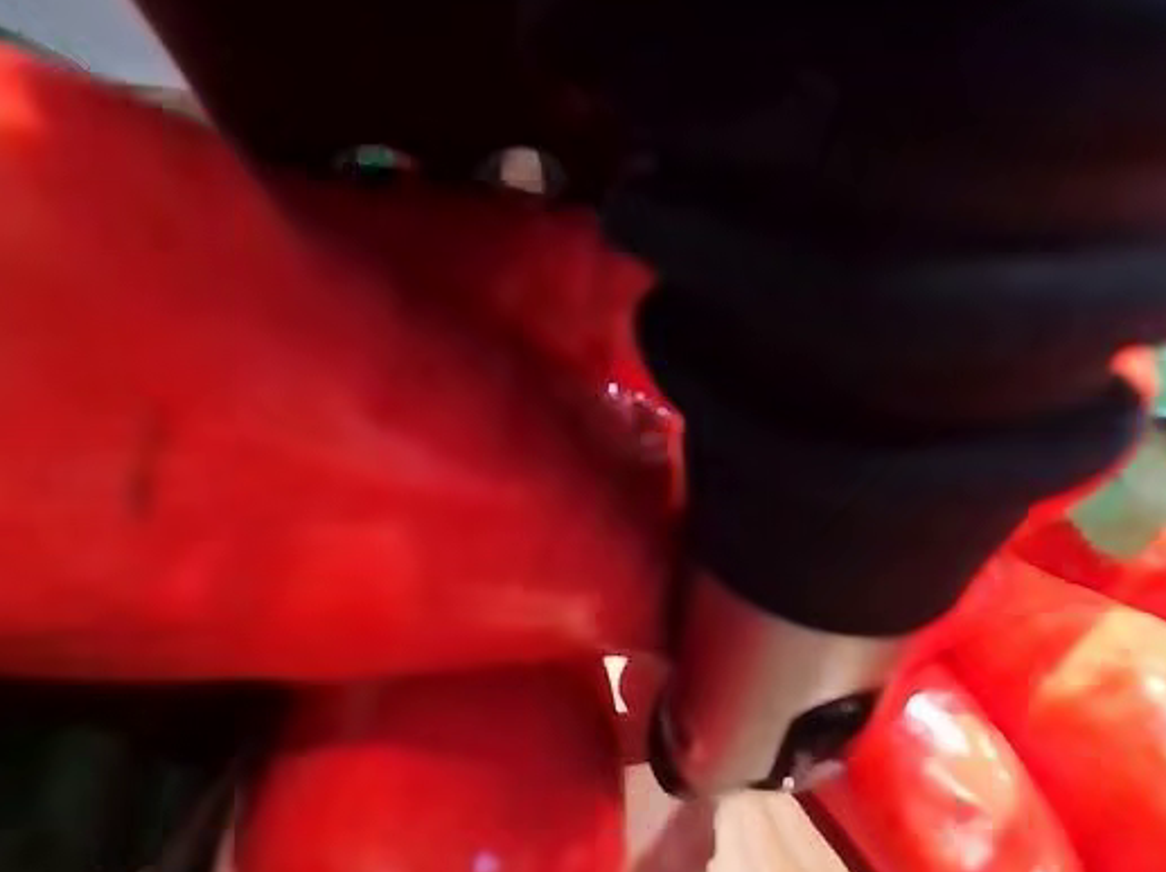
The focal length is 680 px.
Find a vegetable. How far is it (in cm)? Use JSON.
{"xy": [129, 431], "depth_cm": 6.1}
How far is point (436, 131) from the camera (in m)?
0.074
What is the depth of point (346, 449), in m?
0.066
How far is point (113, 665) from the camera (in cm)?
7.2
